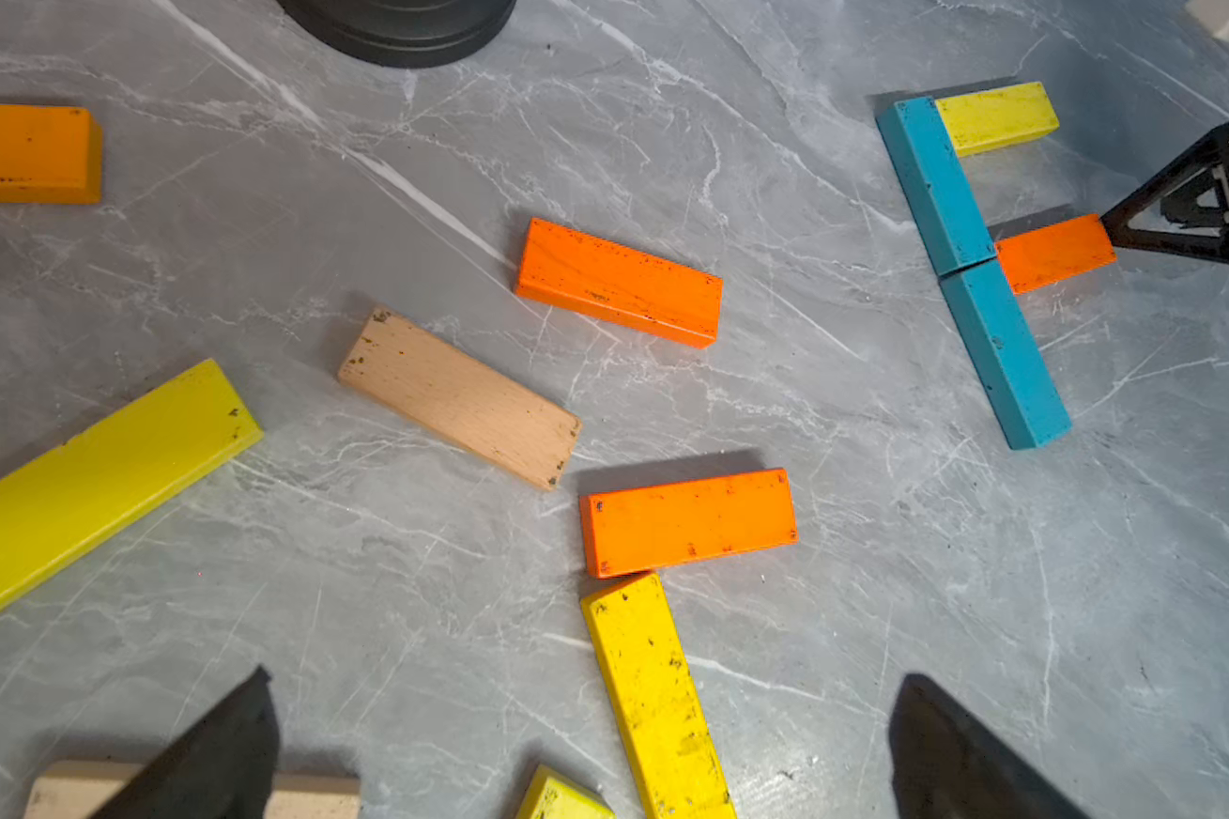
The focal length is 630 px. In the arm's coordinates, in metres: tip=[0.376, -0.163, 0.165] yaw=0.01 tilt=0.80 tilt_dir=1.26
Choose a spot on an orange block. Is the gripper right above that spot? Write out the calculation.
Orange block: pixel (593, 276)
Where the gripper would land: (468, 614)
Error right in the picture ≈ 0.043 m
Error up in the picture ≈ 0.124 m
Picture right, in the arm's axes = (cos(yaw), sin(yaw)) = (cos(0.01), sin(0.01)) = (1.000, 0.010)
Picture up, in the arm's axes = (-sin(yaw), cos(yaw)) = (-0.010, 1.000)
Move = error right · picture right + error up · picture up = 0.043 · (1.000, 0.010) + 0.124 · (-0.010, 1.000) = (0.042, 0.124) m
New position = tip + move = (0.376, -0.163) + (0.042, 0.124) = (0.418, -0.039) m
Length of the move = √(0.042² + 0.124²) = 0.131 m
Lined up (within 0.02 m)? 0.131 ≥ 0.02, so no
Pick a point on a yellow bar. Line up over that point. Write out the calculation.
Yellow bar: pixel (23, 526)
Where the gripper would land: (468, 614)
Error right in the picture ≈ -0.135 m
Error up in the picture ≈ 0.028 m
Picture right, in the arm's axes = (cos(yaw), sin(yaw)) = (cos(0.01), sin(0.01)) = (1.000, 0.010)
Picture up, in the arm's axes = (-sin(yaw), cos(yaw)) = (-0.010, 1.000)
Move = error right · picture right + error up · picture up = -0.135 · (1.000, 0.010) + 0.028 · (-0.010, 1.000) = (-0.135, 0.027) m
New position = tip + move = (0.376, -0.163) + (-0.135, 0.027) = (0.241, -0.136) m
Length of the move = √((-0.135)² + 0.027²) = 0.138 m
Lined up before the move (within 0.02 m)? 0.138 ≥ 0.02, so no
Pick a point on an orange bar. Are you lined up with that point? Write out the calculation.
Orange bar: pixel (1069, 249)
Where the gripper would land: (468, 614)
Error right in the picture ≈ 0.324 m
Error up in the picture ≈ 0.171 m
Picture right, in the arm's axes = (cos(yaw), sin(yaw)) = (cos(0.01), sin(0.01)) = (1.000, 0.010)
Picture up, in the arm's axes = (-sin(yaw), cos(yaw)) = (-0.010, 1.000)
Move = error right · picture right + error up · picture up = 0.324 · (1.000, 0.010) + 0.171 · (-0.010, 1.000) = (0.322, 0.174) m
New position = tip + move = (0.376, -0.163) + (0.322, 0.174) = (0.698, 0.011) m
Length of the move = √(0.322² + 0.174²) = 0.366 m
Lined up (within 0.02 m)? 0.366 ≥ 0.02, so no
